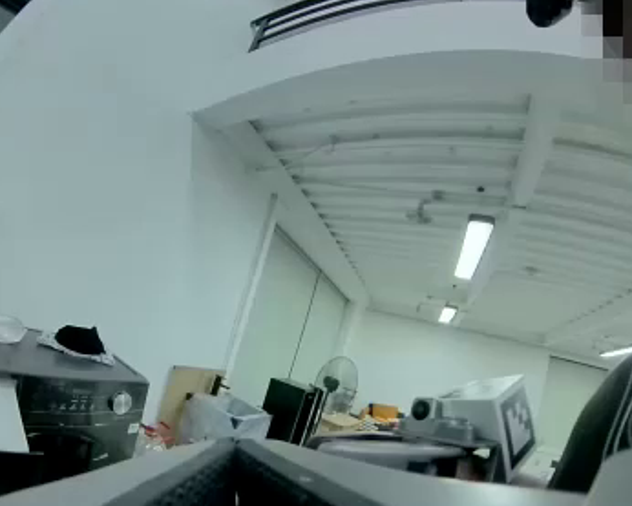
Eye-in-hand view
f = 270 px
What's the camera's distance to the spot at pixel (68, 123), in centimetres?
98.7 cm

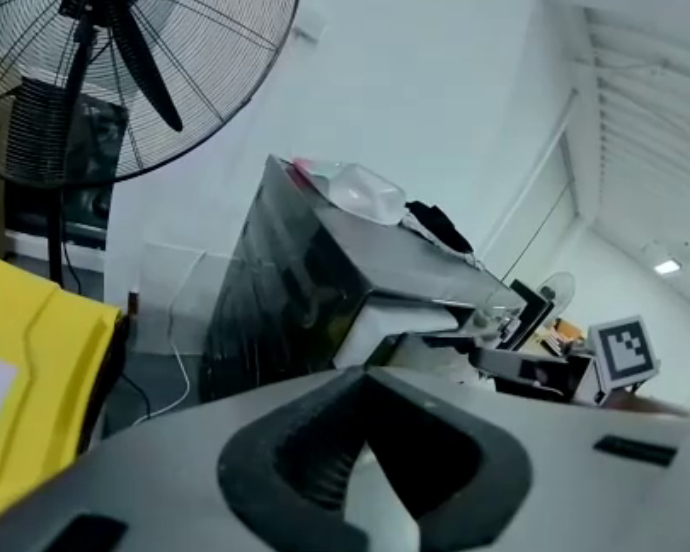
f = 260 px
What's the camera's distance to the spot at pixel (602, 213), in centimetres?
330.2 cm

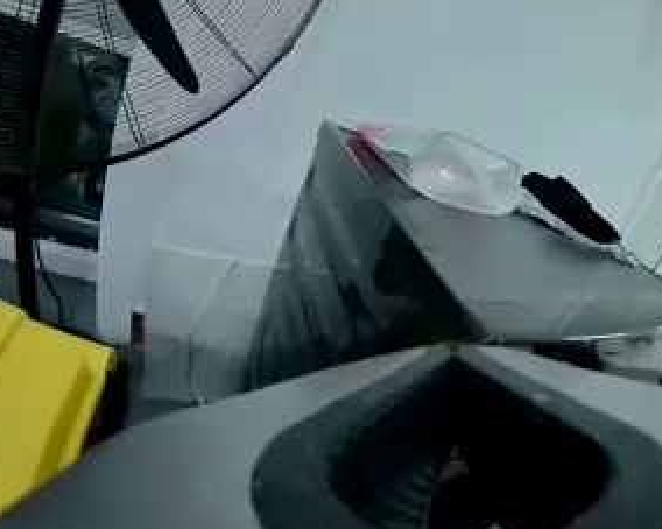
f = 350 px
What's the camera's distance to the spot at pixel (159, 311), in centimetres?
81.1 cm

